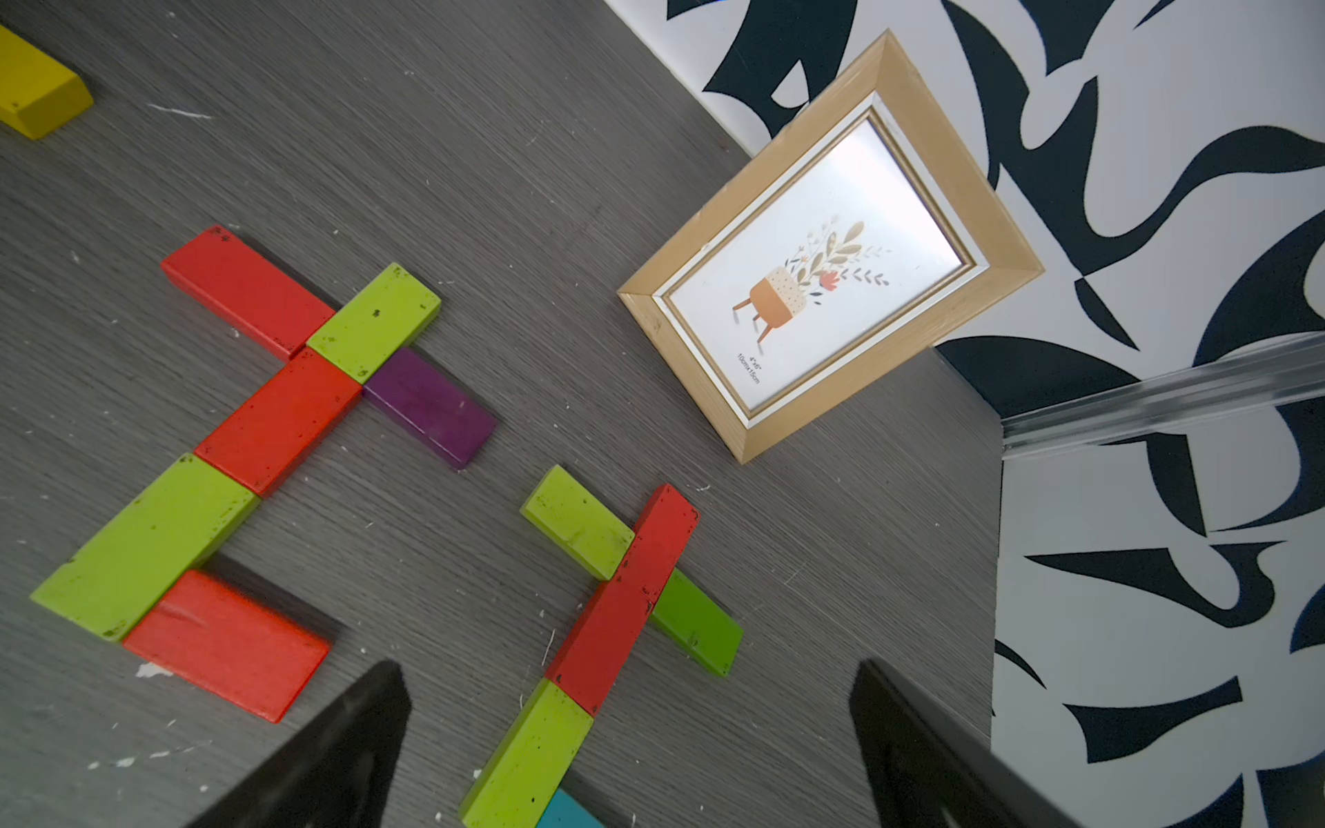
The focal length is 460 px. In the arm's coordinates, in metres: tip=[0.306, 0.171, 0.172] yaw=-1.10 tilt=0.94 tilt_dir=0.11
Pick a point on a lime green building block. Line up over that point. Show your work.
Lime green building block: pixel (508, 797)
Spot straight below the gripper: (499, 647)
Offset right in the picture ≈ 0.009 m
Offset up in the picture ≈ -0.055 m
Picture right, in the arm's axes = (cos(yaw), sin(yaw)) = (cos(-1.10), sin(-1.10)) = (0.454, -0.891)
Picture up, in the arm's axes = (-sin(yaw), cos(yaw)) = (0.891, 0.454)
Move = offset right × picture right + offset up × picture up = 0.009 × (0.454, -0.891) + (-0.055) × (0.891, 0.454) = (-0.045, -0.033) m
Target = tip + move = (0.306, 0.171) + (-0.045, -0.033) = (0.261, 0.138) m
Distance to move = √((-0.045)² + (-0.033)²) = 0.056 m
Lined up before moving (within 0.02 m)? 0.056 ≥ 0.02, so no
